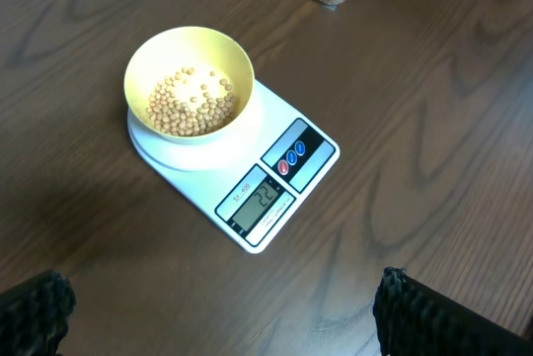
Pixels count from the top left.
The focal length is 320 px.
(1) What depth does the camera see the pale-yellow bowl at (centimeters)? Roughly is fine.
Solution: About 32 cm
(2) I'd like to know the width of the pale-yellow bowl. (Unit: centimeters) Roughly is fine.
Solution: About 12 cm
(3) depth from camera for the display
(Unit: centimeters) Roughly is fine.
Solution: About 32 cm
